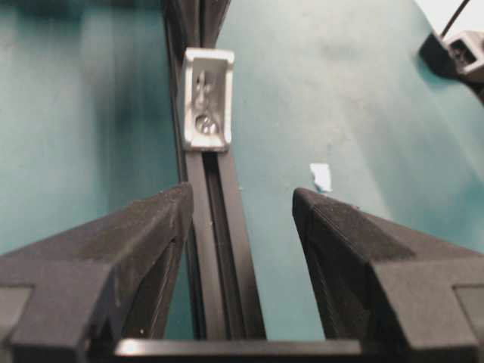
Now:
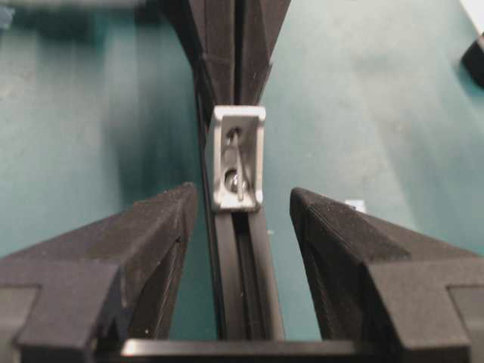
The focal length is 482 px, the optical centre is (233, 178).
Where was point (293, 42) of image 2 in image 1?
[262, 29]
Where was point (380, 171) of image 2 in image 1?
[344, 141]
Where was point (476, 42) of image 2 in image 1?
[432, 36]
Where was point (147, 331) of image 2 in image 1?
on the gripper
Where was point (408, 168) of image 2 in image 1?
[371, 139]
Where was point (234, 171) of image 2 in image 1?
[204, 116]
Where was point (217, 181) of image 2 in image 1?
[188, 120]
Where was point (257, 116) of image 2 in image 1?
[226, 60]
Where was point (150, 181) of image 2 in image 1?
[124, 140]
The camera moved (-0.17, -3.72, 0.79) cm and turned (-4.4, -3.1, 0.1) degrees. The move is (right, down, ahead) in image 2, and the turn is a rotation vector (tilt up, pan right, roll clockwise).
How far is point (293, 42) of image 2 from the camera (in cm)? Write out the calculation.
Same point in image 1: (262, 29)
Lens distortion: small
Corrected for the turn = (262, 29) rotated by (4.4, 3.1, -0.1) degrees = (289, -14)
Disparity in y = -14 − 42 = -56 px
Pixels from centre = -14 − 178 = -192 px
Depth = (focal length × move down − pixels from centre × move ahead) ÷ disparity = (482 × (-3.72) − (-192) × 0.79) ÷ (-56) = (-1793.04 − (-151.68)) ÷ (-56) = -1641.36 ÷ (-56) = 29.3 cm
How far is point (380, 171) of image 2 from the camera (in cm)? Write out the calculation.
Same point in image 1: (344, 141)
Lens distortion: small
Corrected for the turn = (344, 141) rotated by (4.4, 3.1, -0.1) degrees = (373, 102)
Disparity in y = 102 − 171 = -69 px
Pixels from centre = 102 − 178 = -76 px
Depth = (focal length × move down − pixels from centre × move ahead) ÷ disparity = (482 × (-3.72) − (-76) × 0.79) ÷ (-69) = (-1793.04 − (-60.04)) ÷ (-69) = -1733 ÷ (-69) = 25.1 cm
